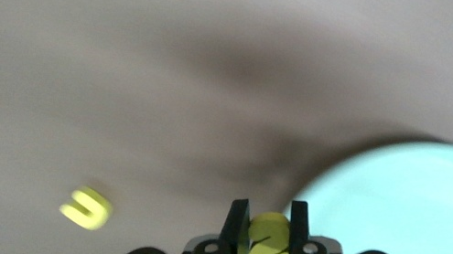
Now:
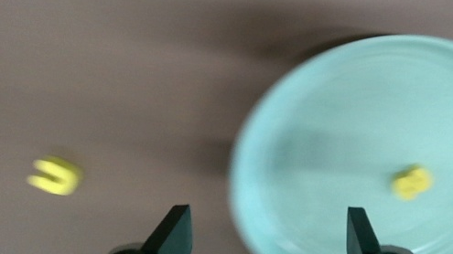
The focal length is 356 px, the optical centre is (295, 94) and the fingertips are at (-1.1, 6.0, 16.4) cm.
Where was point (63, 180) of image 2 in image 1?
[94, 214]
